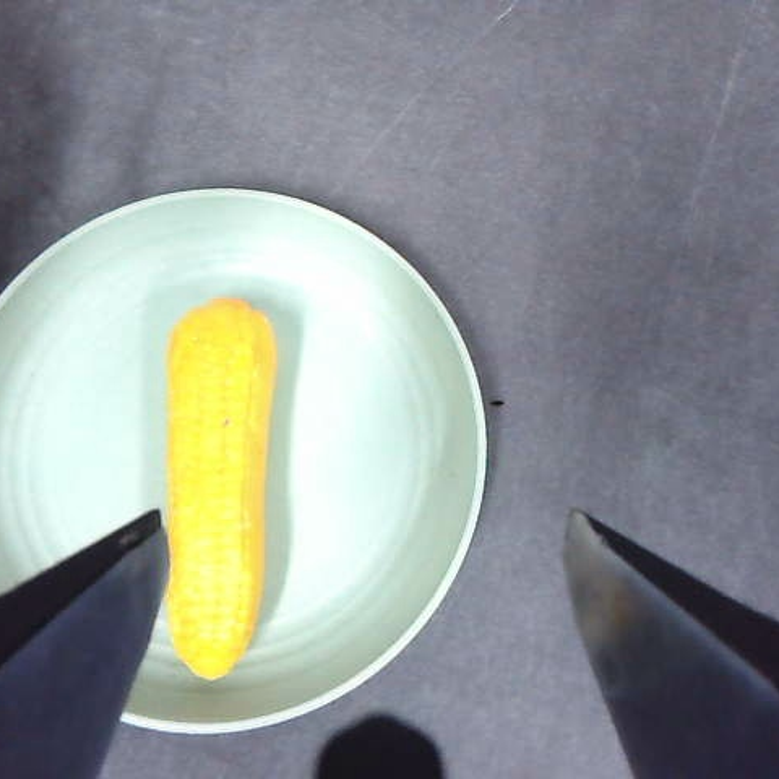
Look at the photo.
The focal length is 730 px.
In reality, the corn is 33 millimetres wide.
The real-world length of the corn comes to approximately 133 millimetres.
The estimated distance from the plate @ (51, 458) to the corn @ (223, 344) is 88 millimetres.
